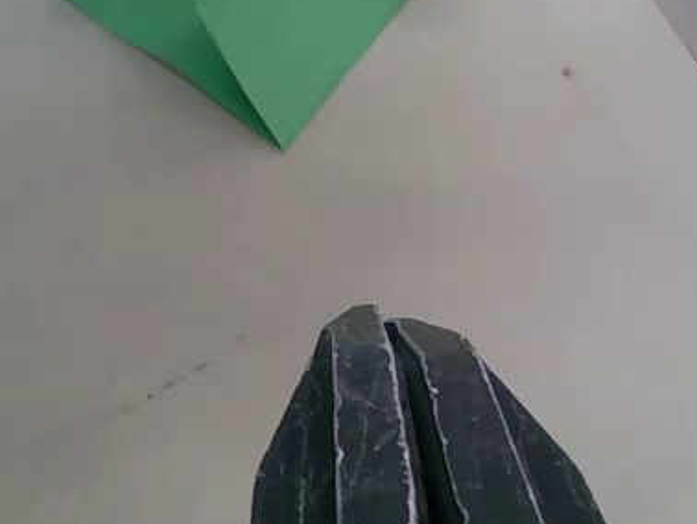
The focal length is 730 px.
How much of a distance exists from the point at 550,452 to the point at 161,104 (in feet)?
0.462

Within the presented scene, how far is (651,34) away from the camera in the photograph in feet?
0.868

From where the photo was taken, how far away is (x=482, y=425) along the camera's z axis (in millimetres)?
68

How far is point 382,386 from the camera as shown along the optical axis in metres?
0.072

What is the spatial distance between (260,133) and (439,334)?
0.112 meters

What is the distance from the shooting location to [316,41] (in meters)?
0.191

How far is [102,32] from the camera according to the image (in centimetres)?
18.2

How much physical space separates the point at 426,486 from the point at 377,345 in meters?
0.019

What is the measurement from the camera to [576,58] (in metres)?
0.242

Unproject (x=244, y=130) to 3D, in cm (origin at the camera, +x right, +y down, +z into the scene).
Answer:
(-2.6, -3.3, 18.3)

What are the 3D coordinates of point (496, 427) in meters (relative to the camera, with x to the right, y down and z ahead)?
(0.014, 0.015, 0.068)

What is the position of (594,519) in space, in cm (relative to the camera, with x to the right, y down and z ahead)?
(2.1, 2.2, 6.3)

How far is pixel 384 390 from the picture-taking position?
0.235 feet

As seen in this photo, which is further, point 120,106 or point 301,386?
point 120,106

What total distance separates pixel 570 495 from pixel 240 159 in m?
0.132

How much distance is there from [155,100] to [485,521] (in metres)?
0.147

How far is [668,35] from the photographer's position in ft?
0.879

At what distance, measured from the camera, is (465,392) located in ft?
0.235

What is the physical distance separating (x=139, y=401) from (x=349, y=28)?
0.115 m
